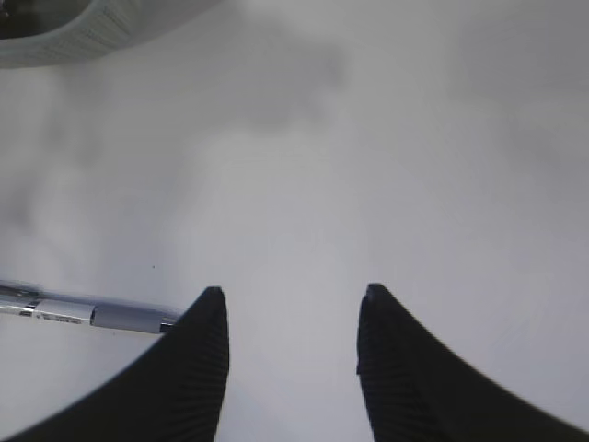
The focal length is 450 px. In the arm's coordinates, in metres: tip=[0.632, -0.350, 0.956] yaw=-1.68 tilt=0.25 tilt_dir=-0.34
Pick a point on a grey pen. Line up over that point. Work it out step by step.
Grey pen: at (23, 301)
Where the gripper would land: (271, 196)
Offset right in the picture ≈ -0.146 m
Offset up in the picture ≈ -0.058 m
Picture right, in the arm's axes = (cos(yaw), sin(yaw)) = (cos(-1.68), sin(-1.68)) = (-0.109, -0.994)
Picture up, in the arm's axes = (-sin(yaw), cos(yaw)) = (0.994, -0.109)
Move = offset right × picture right + offset up × picture up = -0.146 × (-0.109, -0.994) + (-0.058) × (0.994, -0.109) = (-0.042, 0.151) m
Goal = tip + move = (0.632, -0.350) + (-0.042, 0.151) = (0.590, -0.199) m
Length of the move = √((-0.042)² + 0.151²) = 0.157 m
Lined up to begin with (within 0.02 m)? 0.157 ≥ 0.02, so no
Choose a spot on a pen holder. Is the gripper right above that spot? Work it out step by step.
Pen holder: at (85, 27)
Where the gripper would land: (271, 196)
Offset right in the picture ≈ -0.076 m
Offset up in the picture ≈ 0.082 m
Picture right, in the arm's axes = (cos(yaw), sin(yaw)) = (cos(-1.68), sin(-1.68)) = (-0.109, -0.994)
Picture up, in the arm's axes = (-sin(yaw), cos(yaw)) = (0.994, -0.109)
Move = offset right × picture right + offset up × picture up = -0.076 × (-0.109, -0.994) + 0.082 × (0.994, -0.109) = (0.090, 0.067) m
Goal = tip + move = (0.632, -0.350) + (0.090, 0.067) = (0.722, -0.283) m
Length of the move = √(0.090² + 0.067²) = 0.112 m
Lined up (within 0.02 m)? 0.112 ≥ 0.02, so no
